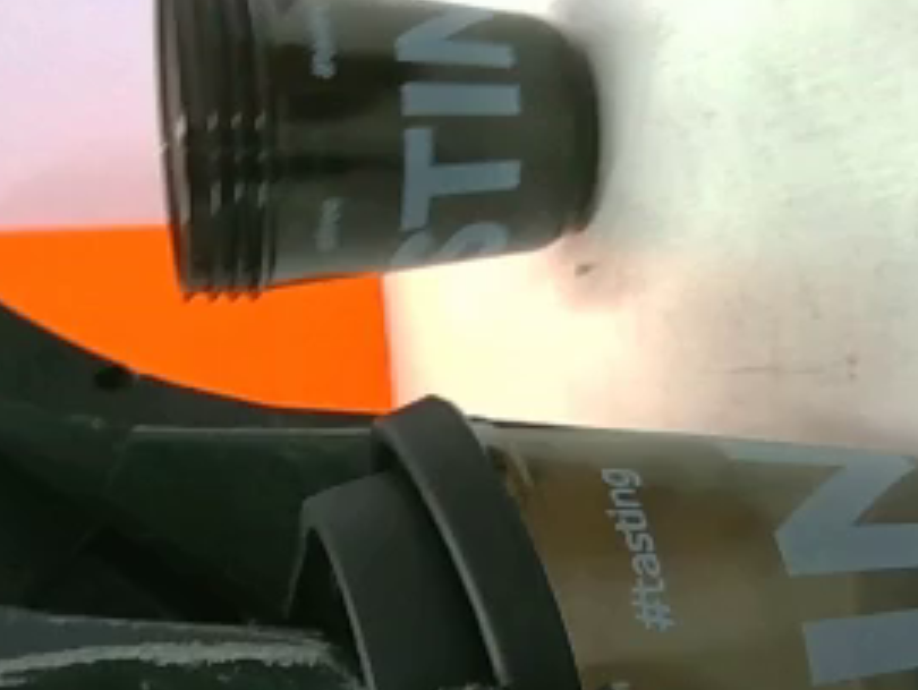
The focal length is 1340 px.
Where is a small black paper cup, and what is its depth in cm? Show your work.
Position in the image: (351, 134)
Edge pixels: (161, 127), (596, 127)
Apparent span = 596 − 161 = 435 px
Actual span ≈ 11.3 cm
Depth = focal length × actual span / apparent span = 1340 × 11.3 / 435 = 34.8 cm
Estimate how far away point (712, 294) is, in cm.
31.1
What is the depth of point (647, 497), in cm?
17.5
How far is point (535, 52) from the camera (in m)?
0.355
